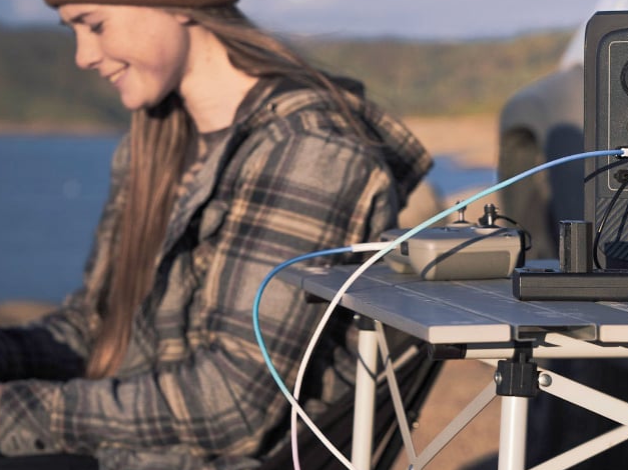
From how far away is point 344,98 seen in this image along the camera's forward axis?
241 cm

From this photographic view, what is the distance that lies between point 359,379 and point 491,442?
117 inches

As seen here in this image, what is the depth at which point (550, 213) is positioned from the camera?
12.8ft

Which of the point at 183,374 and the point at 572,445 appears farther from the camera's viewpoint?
the point at 572,445

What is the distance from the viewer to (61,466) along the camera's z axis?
221cm

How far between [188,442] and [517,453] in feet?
2.99

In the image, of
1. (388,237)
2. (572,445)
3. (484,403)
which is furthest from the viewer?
(572,445)

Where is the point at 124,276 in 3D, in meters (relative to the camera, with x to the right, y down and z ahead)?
(-0.41, 0.09, 2.76)

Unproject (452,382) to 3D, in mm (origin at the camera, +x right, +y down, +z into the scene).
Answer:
(687, 733, 6311)

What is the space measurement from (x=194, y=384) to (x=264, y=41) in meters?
0.77

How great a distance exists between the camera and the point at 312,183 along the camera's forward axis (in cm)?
217

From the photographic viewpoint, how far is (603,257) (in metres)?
1.67

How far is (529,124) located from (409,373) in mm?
1700

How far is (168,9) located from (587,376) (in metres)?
1.86

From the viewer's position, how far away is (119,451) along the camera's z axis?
2.18 meters

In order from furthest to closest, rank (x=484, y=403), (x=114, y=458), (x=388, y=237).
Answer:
1. (x=114, y=458)
2. (x=388, y=237)
3. (x=484, y=403)

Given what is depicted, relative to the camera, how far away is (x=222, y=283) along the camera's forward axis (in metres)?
2.17

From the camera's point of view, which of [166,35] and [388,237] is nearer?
[388,237]

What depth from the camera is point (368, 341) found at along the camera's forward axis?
75.3 inches

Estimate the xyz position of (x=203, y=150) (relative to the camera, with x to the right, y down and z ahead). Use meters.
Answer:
(-0.23, -0.17, 2.62)

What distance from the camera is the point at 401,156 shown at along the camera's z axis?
247 centimetres

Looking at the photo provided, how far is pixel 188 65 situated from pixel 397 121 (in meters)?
0.45

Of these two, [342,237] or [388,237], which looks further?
[342,237]
